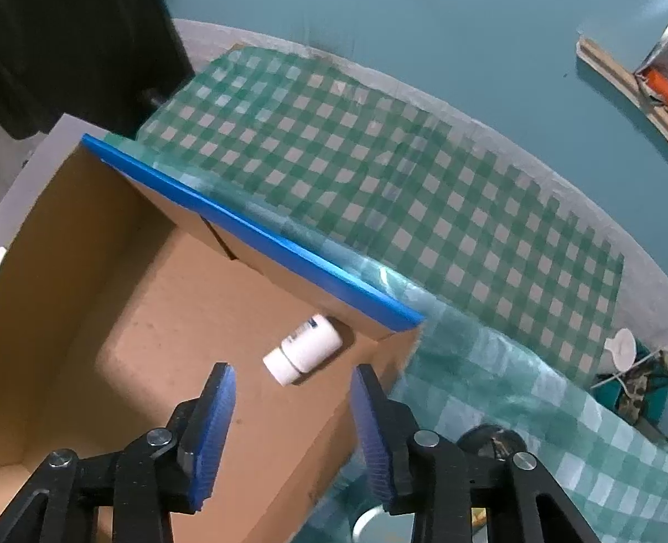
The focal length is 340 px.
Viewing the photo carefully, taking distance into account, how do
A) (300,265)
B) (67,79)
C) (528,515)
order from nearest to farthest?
(528,515), (300,265), (67,79)

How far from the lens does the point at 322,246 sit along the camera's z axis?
0.256 m

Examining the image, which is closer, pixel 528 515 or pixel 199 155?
pixel 528 515

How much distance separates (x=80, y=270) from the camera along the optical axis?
0.208 meters

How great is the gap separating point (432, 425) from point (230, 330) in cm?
16.4

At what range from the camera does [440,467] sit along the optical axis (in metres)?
0.066

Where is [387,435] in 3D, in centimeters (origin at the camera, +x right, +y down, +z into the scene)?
(1.5, 4.2, 7.9)

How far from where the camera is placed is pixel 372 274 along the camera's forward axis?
0.251m

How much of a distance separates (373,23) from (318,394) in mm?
672

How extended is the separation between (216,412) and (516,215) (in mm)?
712

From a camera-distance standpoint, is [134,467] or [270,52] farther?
[270,52]

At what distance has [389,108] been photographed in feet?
2.243

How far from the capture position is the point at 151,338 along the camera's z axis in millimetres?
231

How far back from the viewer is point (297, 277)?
0.174 m

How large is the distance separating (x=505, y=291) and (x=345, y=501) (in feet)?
1.735

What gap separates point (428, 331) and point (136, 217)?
0.246 m

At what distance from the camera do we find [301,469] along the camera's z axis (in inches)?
7.55

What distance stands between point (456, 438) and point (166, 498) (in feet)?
0.727

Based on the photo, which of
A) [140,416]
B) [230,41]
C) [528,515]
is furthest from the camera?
[230,41]

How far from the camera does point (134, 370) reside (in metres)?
0.224

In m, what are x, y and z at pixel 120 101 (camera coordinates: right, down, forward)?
(-0.617, -0.525, 0.779)

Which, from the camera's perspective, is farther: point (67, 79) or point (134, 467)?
point (67, 79)

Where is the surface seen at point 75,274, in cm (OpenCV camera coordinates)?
(-19.4, 0.0, 20.4)
